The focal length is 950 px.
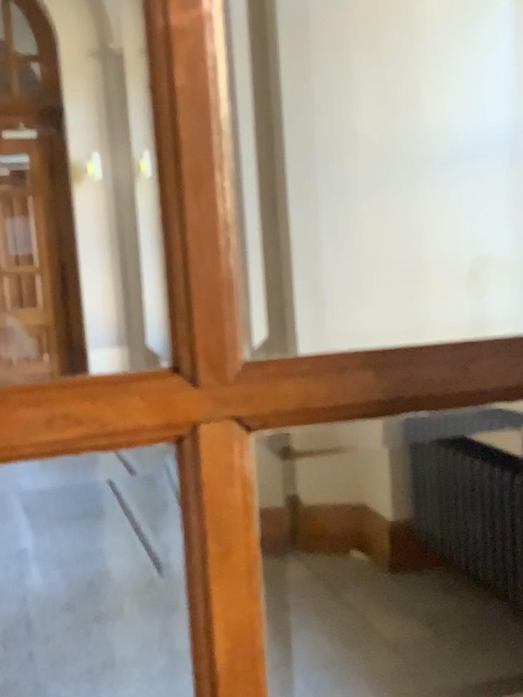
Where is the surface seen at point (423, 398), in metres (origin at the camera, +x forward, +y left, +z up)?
(0.90, -0.15, -0.05)

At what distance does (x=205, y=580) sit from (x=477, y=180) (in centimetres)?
385

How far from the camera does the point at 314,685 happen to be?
329cm

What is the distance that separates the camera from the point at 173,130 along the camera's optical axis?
80 centimetres

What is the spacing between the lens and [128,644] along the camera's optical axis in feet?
12.0

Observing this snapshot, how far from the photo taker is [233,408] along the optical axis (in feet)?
2.80

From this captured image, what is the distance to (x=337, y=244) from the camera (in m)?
4.56

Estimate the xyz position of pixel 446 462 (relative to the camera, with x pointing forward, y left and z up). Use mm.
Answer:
(3892, -759, -468)

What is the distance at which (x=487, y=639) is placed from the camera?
354cm

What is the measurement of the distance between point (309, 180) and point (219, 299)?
3785 mm

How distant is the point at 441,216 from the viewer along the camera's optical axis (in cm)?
447

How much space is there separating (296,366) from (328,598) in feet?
10.8

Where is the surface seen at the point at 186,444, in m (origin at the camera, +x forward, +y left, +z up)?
(0.85, 0.07, -0.09)

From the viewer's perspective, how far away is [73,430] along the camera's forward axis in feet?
2.71

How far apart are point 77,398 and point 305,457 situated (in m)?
3.99

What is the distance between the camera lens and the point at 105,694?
130 inches
